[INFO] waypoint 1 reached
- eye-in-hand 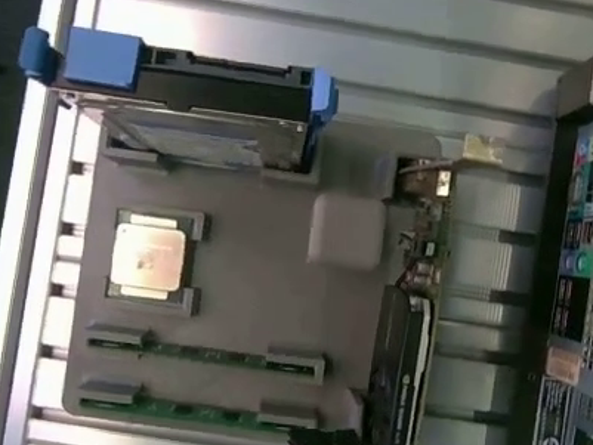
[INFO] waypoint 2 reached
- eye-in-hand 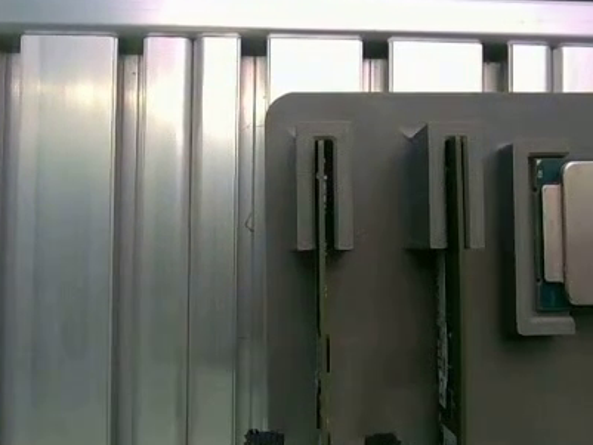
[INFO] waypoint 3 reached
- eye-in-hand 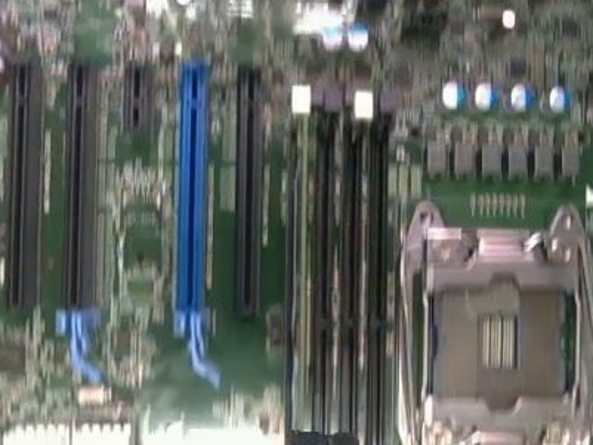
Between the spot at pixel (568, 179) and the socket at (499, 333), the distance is 6.6 cm.
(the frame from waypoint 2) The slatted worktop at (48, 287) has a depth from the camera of 18.5 cm.
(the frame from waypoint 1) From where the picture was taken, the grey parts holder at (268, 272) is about 36.8 cm away.
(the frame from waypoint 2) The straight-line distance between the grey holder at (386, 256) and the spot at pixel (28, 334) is 11.6 cm.
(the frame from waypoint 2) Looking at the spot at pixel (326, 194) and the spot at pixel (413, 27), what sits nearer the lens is the spot at pixel (326, 194).
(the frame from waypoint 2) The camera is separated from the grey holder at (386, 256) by 18.1 cm.
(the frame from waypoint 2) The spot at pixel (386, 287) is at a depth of 18.0 cm.
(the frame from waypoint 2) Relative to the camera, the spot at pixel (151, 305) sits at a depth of 18.6 cm.
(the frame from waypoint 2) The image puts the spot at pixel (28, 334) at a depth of 18.4 cm.
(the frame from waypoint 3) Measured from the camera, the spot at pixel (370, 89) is 22.3 cm away.
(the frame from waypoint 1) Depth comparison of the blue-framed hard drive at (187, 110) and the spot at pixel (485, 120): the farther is the spot at pixel (485, 120).
